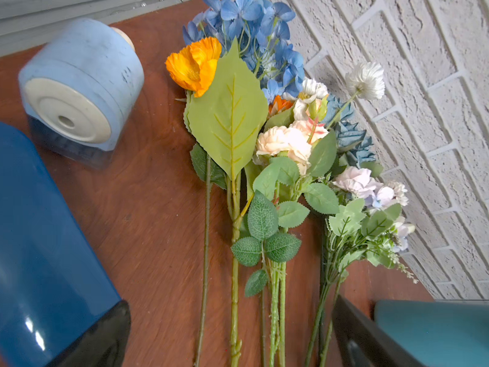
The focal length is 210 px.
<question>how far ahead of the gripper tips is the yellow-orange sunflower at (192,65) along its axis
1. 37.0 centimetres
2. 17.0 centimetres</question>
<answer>2</answer>
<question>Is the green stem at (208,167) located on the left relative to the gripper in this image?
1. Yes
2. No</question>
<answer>1</answer>
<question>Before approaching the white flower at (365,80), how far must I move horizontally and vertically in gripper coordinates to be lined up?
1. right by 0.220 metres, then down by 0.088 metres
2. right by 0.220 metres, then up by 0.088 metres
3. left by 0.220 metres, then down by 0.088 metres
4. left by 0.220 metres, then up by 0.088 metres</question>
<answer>2</answer>
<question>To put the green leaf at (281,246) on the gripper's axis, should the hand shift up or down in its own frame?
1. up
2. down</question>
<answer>2</answer>
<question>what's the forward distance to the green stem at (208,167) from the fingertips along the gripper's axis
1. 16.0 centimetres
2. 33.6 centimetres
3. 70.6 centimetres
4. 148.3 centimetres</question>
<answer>1</answer>
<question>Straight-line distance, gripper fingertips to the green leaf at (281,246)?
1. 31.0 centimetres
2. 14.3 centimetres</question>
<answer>2</answer>
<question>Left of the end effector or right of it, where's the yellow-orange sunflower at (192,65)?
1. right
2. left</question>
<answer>2</answer>
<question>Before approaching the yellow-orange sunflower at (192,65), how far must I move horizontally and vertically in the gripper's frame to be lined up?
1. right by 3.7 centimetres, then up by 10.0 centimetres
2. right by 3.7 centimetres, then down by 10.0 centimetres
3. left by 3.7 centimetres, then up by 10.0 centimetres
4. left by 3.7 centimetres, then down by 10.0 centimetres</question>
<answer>3</answer>
